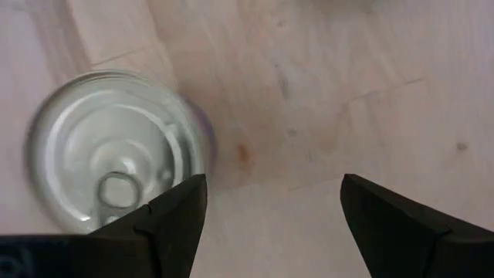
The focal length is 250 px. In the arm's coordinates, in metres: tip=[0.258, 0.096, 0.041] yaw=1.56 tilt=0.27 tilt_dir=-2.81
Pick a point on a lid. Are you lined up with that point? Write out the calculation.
Lid: pixel (116, 124)
Where the gripper would land: (271, 164)
Error right in the image ≈ -0.092 m
Error up in the image ≈ 0.023 m
Image right, in the arm's axes = (cos(yaw), sin(yaw)) = (cos(1.56), sin(1.56)) = (0.011, 1.000)
Image up, in the arm's axes = (-sin(yaw), cos(yaw)) = (-1.000, 0.011)
Move = error right × image right + error up × image up = -0.092 × (0.011, 1.000) + 0.023 × (-1.000, 0.011) = (-0.024, -0.092) m
New position = tip + move = (0.258, 0.096) + (-0.024, -0.092) = (0.234, 0.004) m
Length of the move = √((-0.024)² + (-0.092)²) = 0.095 m
Lined up (within 0.02 m)? 0.095 ≥ 0.02, so no
